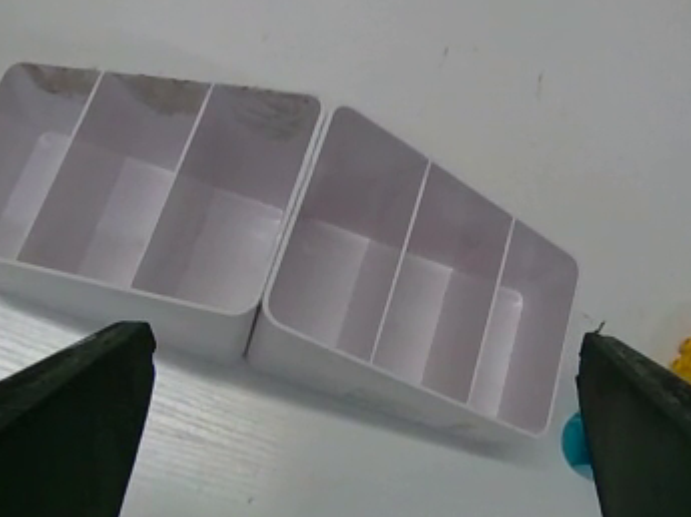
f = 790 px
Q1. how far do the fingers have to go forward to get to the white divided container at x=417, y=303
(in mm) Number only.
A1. 178

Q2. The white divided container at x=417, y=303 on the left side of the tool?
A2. Nope

